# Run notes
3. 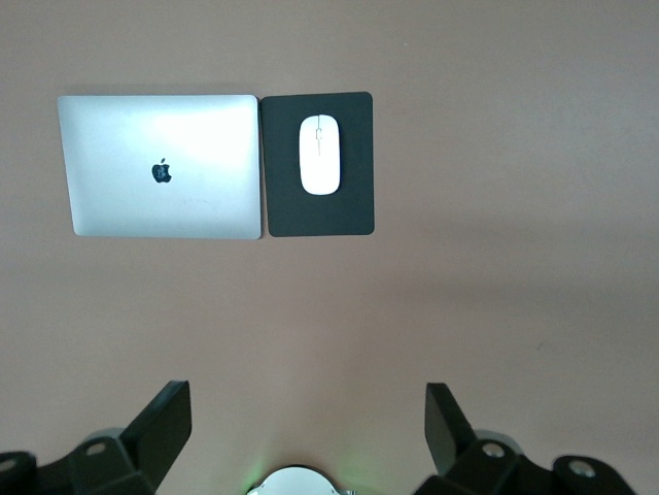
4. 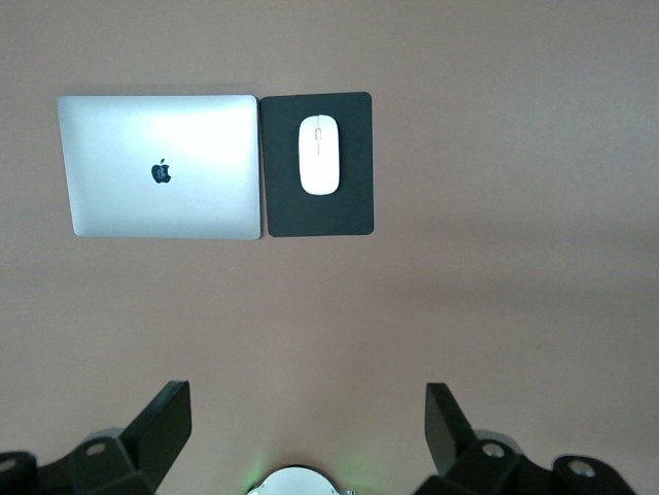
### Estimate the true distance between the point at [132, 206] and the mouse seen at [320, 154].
12.0 inches

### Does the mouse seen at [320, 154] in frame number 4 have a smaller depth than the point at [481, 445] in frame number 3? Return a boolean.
false

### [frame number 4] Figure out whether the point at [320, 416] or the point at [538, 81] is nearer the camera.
the point at [538, 81]

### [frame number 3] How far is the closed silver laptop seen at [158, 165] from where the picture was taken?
23.8 inches

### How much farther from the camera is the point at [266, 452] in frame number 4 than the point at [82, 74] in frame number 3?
5.0 inches

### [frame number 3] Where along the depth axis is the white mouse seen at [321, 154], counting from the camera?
23.2 inches

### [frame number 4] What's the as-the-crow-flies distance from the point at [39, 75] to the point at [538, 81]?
28.8 inches

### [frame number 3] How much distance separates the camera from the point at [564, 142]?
22.6 inches

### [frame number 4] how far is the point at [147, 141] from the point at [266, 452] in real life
22.2 inches

